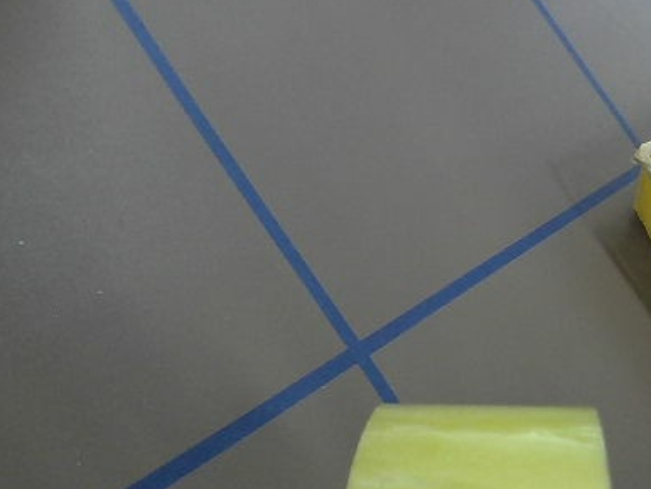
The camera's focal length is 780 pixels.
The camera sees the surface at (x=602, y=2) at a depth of 78.8 centimetres.
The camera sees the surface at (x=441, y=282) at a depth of 51.6 centimetres.
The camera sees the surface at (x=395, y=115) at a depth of 56.8 centimetres.
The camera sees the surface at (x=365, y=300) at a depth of 48.1 centimetres.
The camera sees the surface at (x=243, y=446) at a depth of 40.3 centimetres.
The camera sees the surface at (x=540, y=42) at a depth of 69.9 centimetres.
